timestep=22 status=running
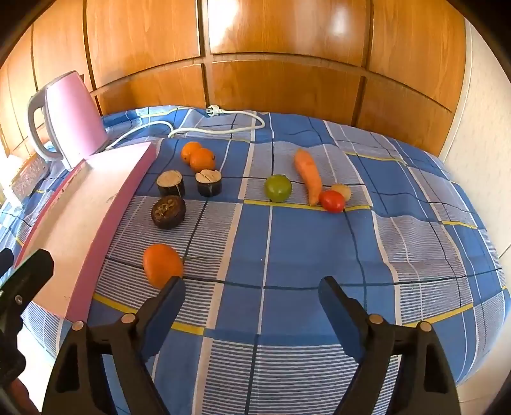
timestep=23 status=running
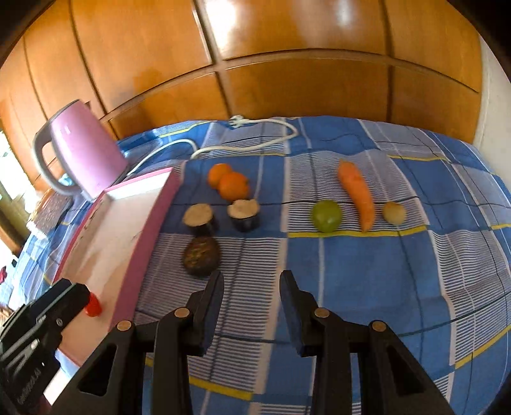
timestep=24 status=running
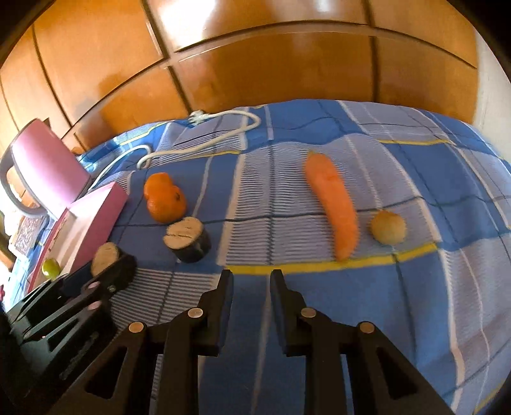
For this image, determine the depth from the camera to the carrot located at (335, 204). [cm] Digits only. 13.5
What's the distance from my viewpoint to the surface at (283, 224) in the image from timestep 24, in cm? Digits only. 15.3
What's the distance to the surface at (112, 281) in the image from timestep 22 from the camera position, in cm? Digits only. 15.8
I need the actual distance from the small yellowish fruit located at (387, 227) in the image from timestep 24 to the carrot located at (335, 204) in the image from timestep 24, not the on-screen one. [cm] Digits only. 4.3
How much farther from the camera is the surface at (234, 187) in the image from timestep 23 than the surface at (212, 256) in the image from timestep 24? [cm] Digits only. 7.8
